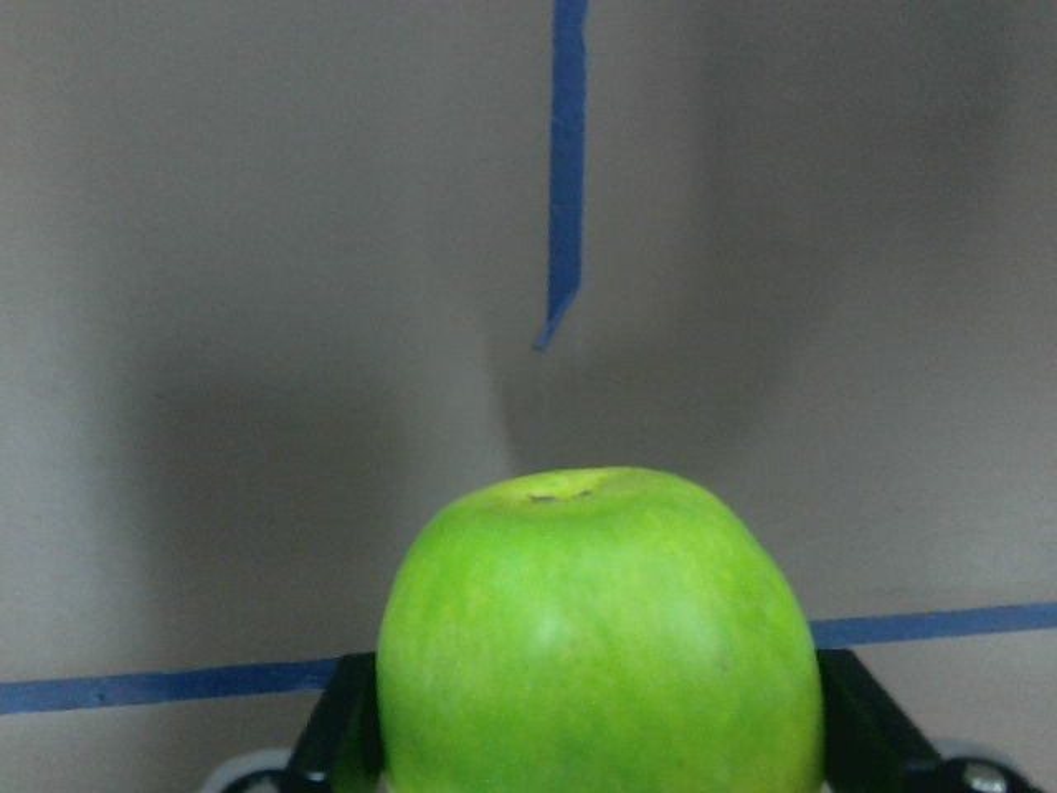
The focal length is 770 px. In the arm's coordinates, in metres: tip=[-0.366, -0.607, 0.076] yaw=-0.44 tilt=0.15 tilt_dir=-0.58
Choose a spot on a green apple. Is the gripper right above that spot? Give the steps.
Green apple: at (592, 631)
Where the gripper would land: (592, 674)
Error right in the picture ~ -0.002 m
Error up in the picture ~ 0.014 m
Picture right, in the arm's axes = (cos(yaw), sin(yaw)) = (cos(-0.44), sin(-0.44)) = (0.905, -0.426)
Picture up, in the arm's axes = (-sin(yaw), cos(yaw)) = (0.426, 0.905)
Move = error right * picture right + error up * picture up = -0.002 * (0.905, -0.426) + 0.014 * (0.426, 0.905) = (0.004, 0.014) m
Goal = tip + move = (-0.366, -0.607) + (0.004, 0.014) = (-0.362, -0.593) m
Distance to move = sqrt(0.004**2 + 0.014**2) = 0.015 m
Lined up (within 0.02 m)? 0.015 < 0.02, so yes
